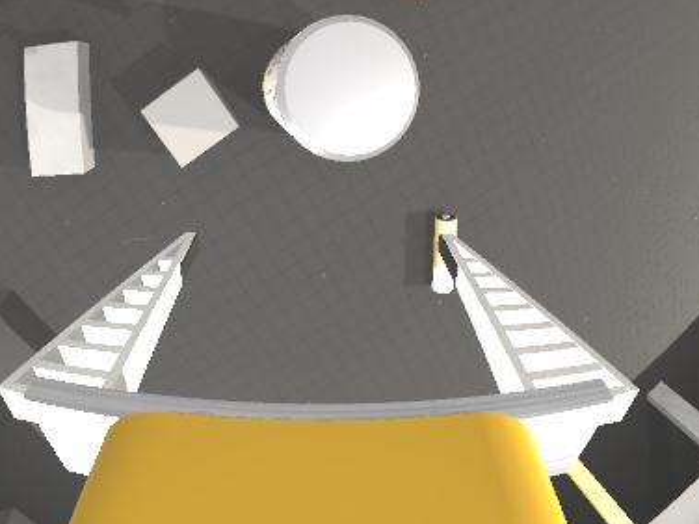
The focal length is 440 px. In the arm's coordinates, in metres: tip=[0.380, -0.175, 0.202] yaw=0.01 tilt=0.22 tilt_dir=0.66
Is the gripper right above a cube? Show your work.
Cube: at (190, 116)
Spot straight below the gripper: (270, 149)
Offset right in the image ≈ -0.054 m
Offset up in the image ≈ 0.030 m
Image right, in the arm's axes = (cos(yaw), sin(yaw)) = (cos(0.01), sin(0.01)) = (1.000, 0.010)
Image up, in the arm's axes = (-sin(yaw), cos(yaw)) = (-0.010, 1.000)
Move = offset right × image right + offset up × image up = -0.054 × (1.000, 0.010) + 0.030 × (-0.010, 1.000) = (-0.054, 0.029) m
New position = tip + move = (0.380, -0.175) + (-0.054, 0.029) = (0.326, -0.146) m
Distance to move = √((-0.054)² + 0.029²) = 0.061 m
Lined up (within 0.02 m)? 0.061 ≥ 0.02, so no
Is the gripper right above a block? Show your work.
Block: at (58, 108)
Spot straight below the gripper: (270, 149)
Offset right in the image ≈ -0.149 m
Offset up in the image ≈ 0.039 m
Image right, in the arm's axes = (cos(yaw), sin(yaw)) = (cos(0.01), sin(0.01)) = (1.000, 0.010)
Image up, in the arm's axes = (-sin(yaw), cos(yaw)) = (-0.010, 1.000)
Move = offset right × image right + offset up × image up = -0.149 × (1.000, 0.010) + 0.039 × (-0.010, 1.000) = (-0.149, 0.038) m
New position = tip + move = (0.380, -0.175) + (-0.149, 0.038) = (0.231, -0.137) m
Distance to move = √((-0.149)² + 0.038²) = 0.154 m
Lined up (within 0.02 m)? 0.154 ≥ 0.02, so no
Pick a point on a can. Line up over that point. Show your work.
Can: at (342, 88)
Spot straight below the gripper: (270, 149)
Offset right in the image ≈ 0.026 m
Offset up in the image ≈ 0.045 m
Image right, in the arm's axes = (cos(yaw), sin(yaw)) = (cos(0.01), sin(0.01)) = (1.000, 0.010)
Image up, in the arm's axes = (-sin(yaw), cos(yaw)) = (-0.010, 1.000)
Move = offset right × image right + offset up × image up = 0.026 × (1.000, 0.010) + 0.045 × (-0.010, 1.000) = (0.026, 0.045) m
New position = tip + move = (0.380, -0.175) + (0.026, 0.045) = (0.406, -0.130) m
Distance to move = √(0.026² + 0.045²) = 0.052 m
Already lined up (within 0.02 m)? 0.052 ≥ 0.02, so no
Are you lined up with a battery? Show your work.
Battery: at (439, 272)
Spot straight below the gripper: (270, 149)
Offset right in the image ≈ 0.135 m
Offset up in the image ≈ -0.103 m
Image right, in the arm's axes = (cos(yaw), sin(yaw)) = (cos(0.01), sin(0.01)) = (1.000, 0.010)
Image up, in the arm's axes = (-sin(yaw), cos(yaw)) = (-0.010, 1.000)
Move = offset right × image right + offset up × image up = 0.135 × (1.000, 0.010) + (-0.103) × (-0.010, 1.000) = (0.136, -0.102) m
New position = tip + move = (0.380, -0.175) + (0.136, -0.102) = (0.516, -0.277) m
Distance to move = √(0.136² + (-0.102)²) = 0.170 m
Lined up (within 0.02 m)? 0.170 ≥ 0.02, so no
